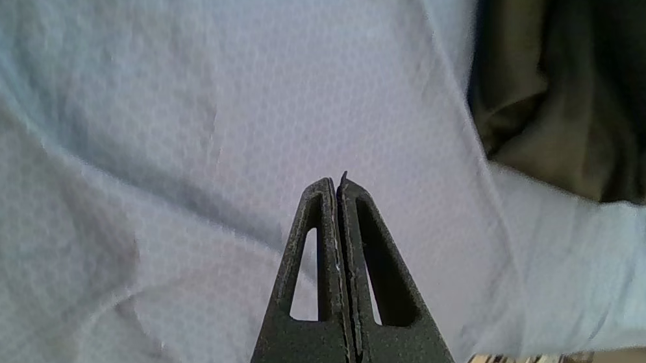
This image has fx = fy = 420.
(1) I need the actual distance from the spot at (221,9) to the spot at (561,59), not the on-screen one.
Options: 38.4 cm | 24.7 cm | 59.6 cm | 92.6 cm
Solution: 24.7 cm
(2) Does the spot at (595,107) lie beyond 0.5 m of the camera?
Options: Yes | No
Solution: No
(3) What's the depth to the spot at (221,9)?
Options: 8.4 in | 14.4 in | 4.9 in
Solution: 8.4 in
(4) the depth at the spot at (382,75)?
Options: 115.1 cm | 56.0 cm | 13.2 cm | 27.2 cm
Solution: 27.2 cm
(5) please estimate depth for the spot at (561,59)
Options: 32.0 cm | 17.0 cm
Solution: 32.0 cm
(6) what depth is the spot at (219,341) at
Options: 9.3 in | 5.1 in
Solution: 9.3 in
